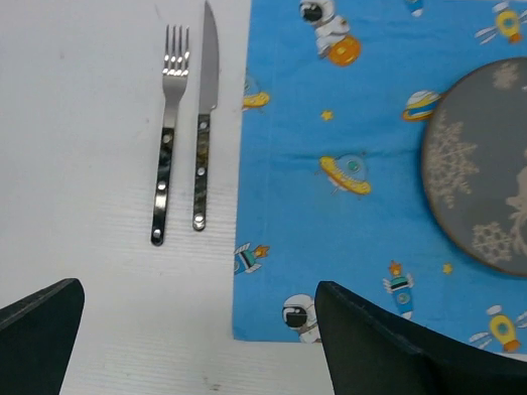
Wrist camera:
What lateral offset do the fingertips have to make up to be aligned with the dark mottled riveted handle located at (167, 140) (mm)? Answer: Roughly 40 mm to the left.
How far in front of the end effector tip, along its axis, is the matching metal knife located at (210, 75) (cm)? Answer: 29.9 cm from the fingertips.
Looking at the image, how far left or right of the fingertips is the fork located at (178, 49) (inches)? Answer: I'd say 1.2 in to the left.
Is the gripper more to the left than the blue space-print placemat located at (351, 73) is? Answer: yes
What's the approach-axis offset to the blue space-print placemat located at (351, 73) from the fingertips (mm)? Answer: 303 mm along the approach axis.
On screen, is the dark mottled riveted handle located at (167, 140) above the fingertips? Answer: Yes.
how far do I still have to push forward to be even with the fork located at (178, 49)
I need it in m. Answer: The fork located at (178, 49) is 0.322 m ahead.
